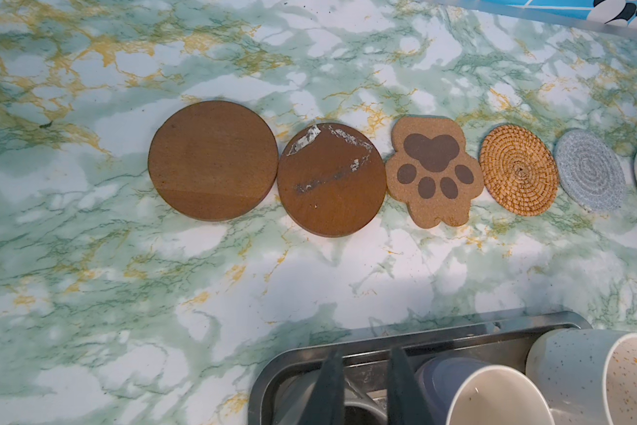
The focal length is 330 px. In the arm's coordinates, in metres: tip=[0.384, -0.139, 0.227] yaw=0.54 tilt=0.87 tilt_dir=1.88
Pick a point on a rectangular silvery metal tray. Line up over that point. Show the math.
Rectangular silvery metal tray: pixel (434, 335)
Going straight down, the gripper lands at: (295, 332)
Offset right in the image: about 0.127 m
Offset up in the image: about -0.004 m
Image right, in the arm's axes = (cos(yaw), sin(yaw)) = (cos(0.54), sin(0.54)) = (0.858, 0.514)
Image up, in the arm's axes = (-sin(yaw), cos(yaw)) = (-0.514, 0.858)
Move = offset right * image right + offset up * image up = 0.127 * (0.858, 0.514) + (-0.004) * (-0.514, 0.858) = (0.111, 0.062) m
Target = tip + move = (0.384, -0.139) + (0.111, 0.062) = (0.495, -0.077) m
Length of the move = sqrt(0.111^2 + 0.062^2) = 0.127 m
Lined up before moving (within 0.02 m)? 0.127 >= 0.02, so no
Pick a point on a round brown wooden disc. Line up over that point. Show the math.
Round brown wooden disc: pixel (213, 161)
Going straight down, the gripper lands at: (295, 332)
Offset right in the image: about -0.085 m
Offset up in the image: about 0.136 m
Image right, in the arm's axes = (cos(yaw), sin(yaw)) = (cos(0.54), sin(0.54)) = (0.858, 0.514)
Image up, in the arm's axes = (-sin(yaw), cos(yaw)) = (-0.514, 0.858)
Move = offset right * image right + offset up * image up = -0.085 * (0.858, 0.514) + 0.136 * (-0.514, 0.858) = (-0.143, 0.073) m
Target = tip + move = (0.384, -0.139) + (-0.143, 0.073) = (0.241, -0.066) m
Length of the move = sqrt((-0.143)^2 + 0.073^2) = 0.161 m
Lined up before moving (within 0.02 m)? 0.161 >= 0.02, so no
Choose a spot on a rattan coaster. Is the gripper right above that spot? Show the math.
Rattan coaster: pixel (517, 169)
Going straight down, the gripper lands at: (295, 332)
Offset right in the image: about 0.249 m
Offset up in the image: about 0.162 m
Image right, in the arm's axes = (cos(yaw), sin(yaw)) = (cos(0.54), sin(0.54)) = (0.858, 0.514)
Image up, in the arm's axes = (-sin(yaw), cos(yaw)) = (-0.514, 0.858)
Move = offset right * image right + offset up * image up = 0.249 * (0.858, 0.514) + 0.162 * (-0.514, 0.858) = (0.130, 0.267) m
Target = tip + move = (0.384, -0.139) + (0.130, 0.267) = (0.514, 0.128) m
Length of the move = sqrt(0.130^2 + 0.267^2) = 0.297 m
Lined up (within 0.02 m)? 0.297 >= 0.02, so no
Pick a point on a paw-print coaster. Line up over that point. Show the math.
Paw-print coaster: pixel (434, 172)
Going straight down, the gripper lands at: (295, 332)
Offset right in the image: about 0.140 m
Offset up in the image: about 0.149 m
Image right, in the arm's axes = (cos(yaw), sin(yaw)) = (cos(0.54), sin(0.54)) = (0.858, 0.514)
Image up, in the arm's axes = (-sin(yaw), cos(yaw)) = (-0.514, 0.858)
Move = offset right * image right + offset up * image up = 0.140 * (0.858, 0.514) + 0.149 * (-0.514, 0.858) = (0.044, 0.200) m
Target = tip + move = (0.384, -0.139) + (0.044, 0.200) = (0.428, 0.061) m
Length of the move = sqrt(0.044^2 + 0.200^2) = 0.205 m
Lined up before moving (within 0.02 m)? 0.205 >= 0.02, so no
